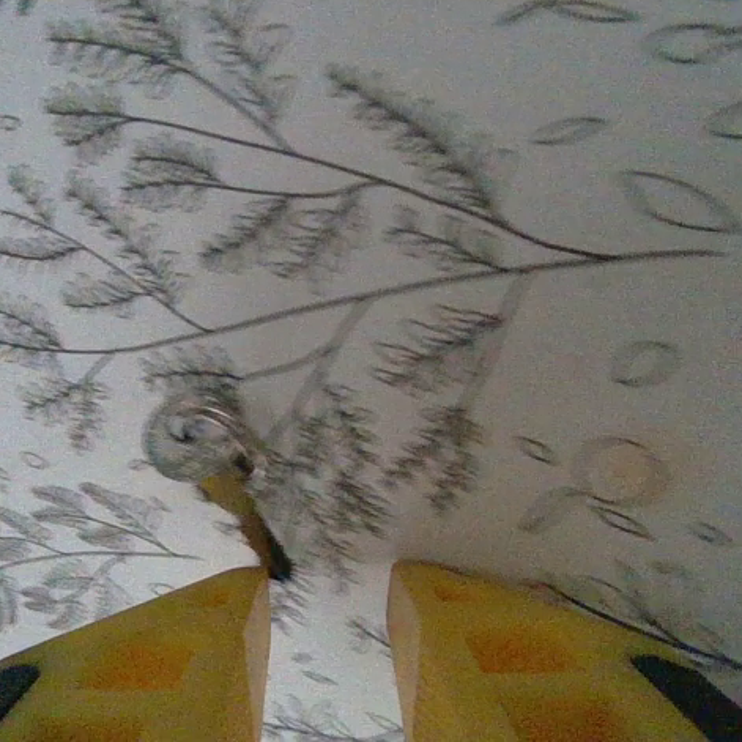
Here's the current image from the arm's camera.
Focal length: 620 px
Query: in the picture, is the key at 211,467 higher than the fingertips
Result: Yes.
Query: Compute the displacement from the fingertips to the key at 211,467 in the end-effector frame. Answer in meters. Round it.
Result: My fingers reach the key at 211,467 once I move 0.02 metres to the left, 0.01 metres up and 0.02 metres forward.
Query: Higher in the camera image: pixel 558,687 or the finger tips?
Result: The finger tips are higher in the camera image.
